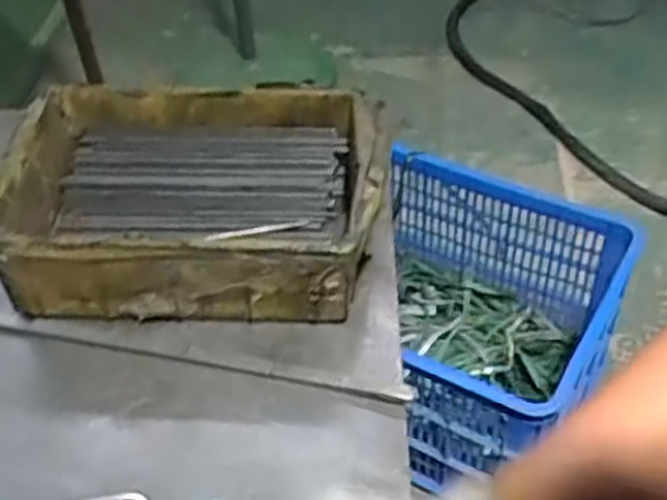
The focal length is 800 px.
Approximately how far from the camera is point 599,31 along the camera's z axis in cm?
198.8

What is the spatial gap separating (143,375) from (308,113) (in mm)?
239

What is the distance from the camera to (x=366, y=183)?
0.526 m

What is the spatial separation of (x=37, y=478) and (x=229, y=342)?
0.135 metres

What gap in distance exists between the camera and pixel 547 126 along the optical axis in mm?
1897

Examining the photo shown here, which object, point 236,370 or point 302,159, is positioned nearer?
point 236,370

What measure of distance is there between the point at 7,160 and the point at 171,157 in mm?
111

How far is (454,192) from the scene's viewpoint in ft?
4.371

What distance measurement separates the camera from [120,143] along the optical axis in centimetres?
61.6

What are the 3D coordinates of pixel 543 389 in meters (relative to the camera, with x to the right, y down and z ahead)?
(0.340, 0.227, 1.280)

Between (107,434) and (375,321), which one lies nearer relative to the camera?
(107,434)

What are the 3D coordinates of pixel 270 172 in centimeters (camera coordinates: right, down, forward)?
(-4.7, -5.9, 60.4)

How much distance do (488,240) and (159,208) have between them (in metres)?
0.862

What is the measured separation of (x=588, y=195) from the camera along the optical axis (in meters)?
1.637

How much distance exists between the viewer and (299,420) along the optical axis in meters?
0.480

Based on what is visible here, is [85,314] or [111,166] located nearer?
[85,314]

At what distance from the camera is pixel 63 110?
0.626 metres

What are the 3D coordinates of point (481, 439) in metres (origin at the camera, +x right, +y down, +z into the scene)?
(0.197, 0.253, 1.057)

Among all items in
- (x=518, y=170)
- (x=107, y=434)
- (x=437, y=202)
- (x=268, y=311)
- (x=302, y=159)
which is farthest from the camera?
(x=518, y=170)

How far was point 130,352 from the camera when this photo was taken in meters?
0.521

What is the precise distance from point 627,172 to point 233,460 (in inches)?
58.05

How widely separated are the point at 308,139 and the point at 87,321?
20.9cm

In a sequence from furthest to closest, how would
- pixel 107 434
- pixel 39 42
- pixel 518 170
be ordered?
pixel 39 42 > pixel 518 170 > pixel 107 434
